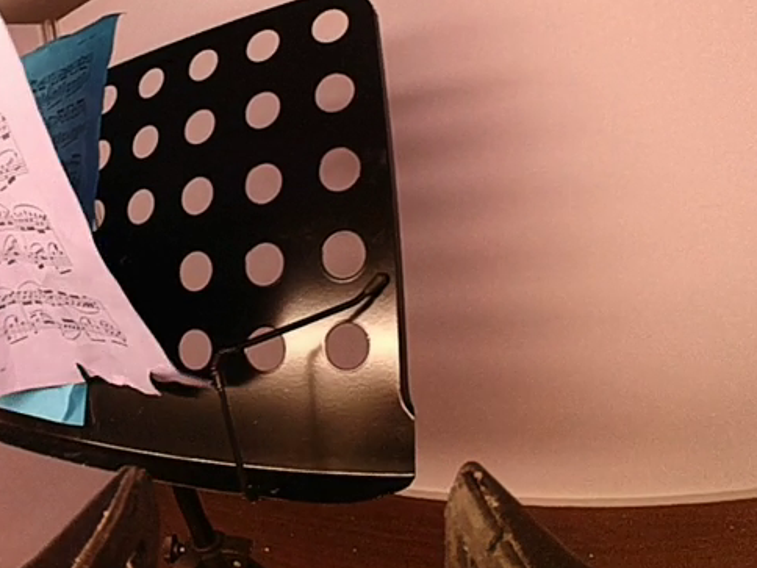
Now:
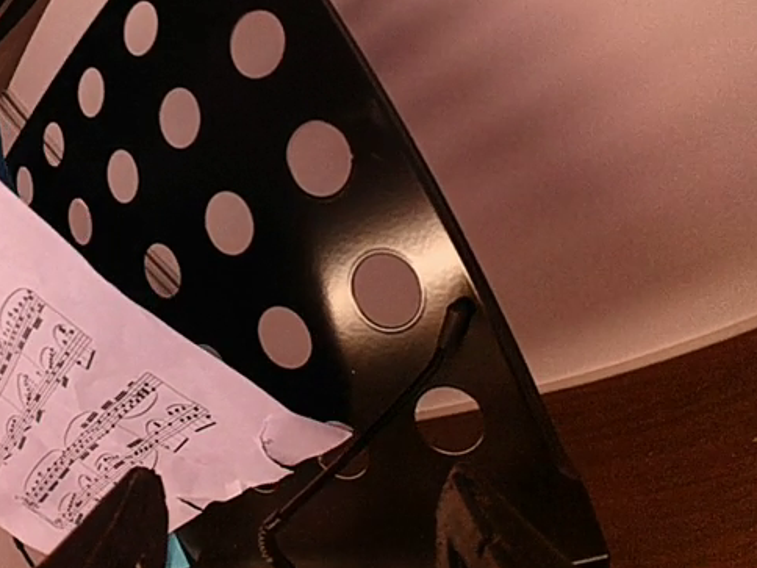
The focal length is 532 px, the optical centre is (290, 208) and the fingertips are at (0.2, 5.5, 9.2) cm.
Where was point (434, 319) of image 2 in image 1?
[364, 280]
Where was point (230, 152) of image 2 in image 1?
[285, 143]
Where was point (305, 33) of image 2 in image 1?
[365, 101]
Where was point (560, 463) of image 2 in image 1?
[406, 398]
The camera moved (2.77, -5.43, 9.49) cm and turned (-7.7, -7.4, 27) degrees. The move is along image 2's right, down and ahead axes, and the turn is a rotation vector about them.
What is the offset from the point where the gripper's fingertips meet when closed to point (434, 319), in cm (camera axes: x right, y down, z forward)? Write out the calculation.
In image 1: (364, 280)
Lens distortion: small
Without the rotation = (364, 280) rotated by (7.7, 7.4, -27) degrees = (442, 153)
Parallax in y = 153 - 319 = -166 px
Pixels from centre = 153 - 208 = -55 px
Depth = (focal length · move down - pixels from centre · move ahead) / parallax = (532 · (-5.43) - (-55) · 9.49) / (-166) = (-2888.76 - (-521.95)) / (-166) = -2366.81 / (-166) = 14.3 cm
Right of the camera ≈ 4.0 cm
Down from the camera ≈ 3.1 cm
From the fingertips = (right, down, depth) - fingertips = (4.0, 3.1, 14.3) - (0.2, 5.5, 9.2) = (3.8, -2.4, 5.1) cm
Between the fingers? no
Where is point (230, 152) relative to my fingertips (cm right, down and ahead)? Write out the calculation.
In image 1: (285, 143)
Lens distortion: small
Without the rotation = (285, 143) rotated by (7.7, 7.4, -27) degrees = (305, 65)
Parallax in y = 65 - 152 = -87 px
Pixels from centre = 65 - 208 = -143 px
Depth = (focal length · move down - pixels from centre · move ahead) / parallax = (532 · (-5.43) - (-143) · 9.49) / (-87) = (-2888.76 - (-1357.07)) / (-87) = -1531.69 / (-87) = 17.6 cm
Right of the camera = (x - centre x) · depth / focal length = (230 - 290) · 17.6 / 532 = -2.0 cm
Down from the camera = (y - centre y) · depth / focal length = (152 - 208) · 17.6 / 532 = -1.9 cm
From the fingertips = (right, down, depth) - fingertips = (-2.0, -1.9, 17.6) - (0.2, 5.5, 9.2) = (-2.2, -7.4, 8.4) cm
Between the fingers? no
